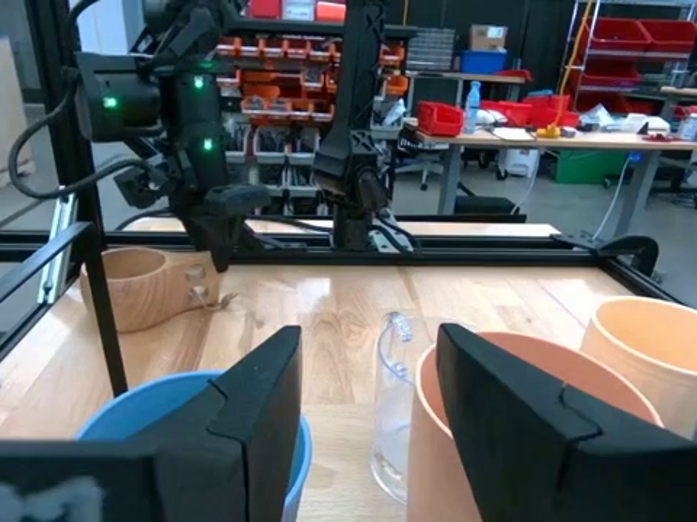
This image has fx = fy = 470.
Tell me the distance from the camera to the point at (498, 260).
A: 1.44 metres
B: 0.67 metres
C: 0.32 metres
B
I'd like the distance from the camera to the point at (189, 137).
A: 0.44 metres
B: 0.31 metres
A
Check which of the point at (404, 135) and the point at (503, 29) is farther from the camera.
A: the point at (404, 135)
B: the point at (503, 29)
B
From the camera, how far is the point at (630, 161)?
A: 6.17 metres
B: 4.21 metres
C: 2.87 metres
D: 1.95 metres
C
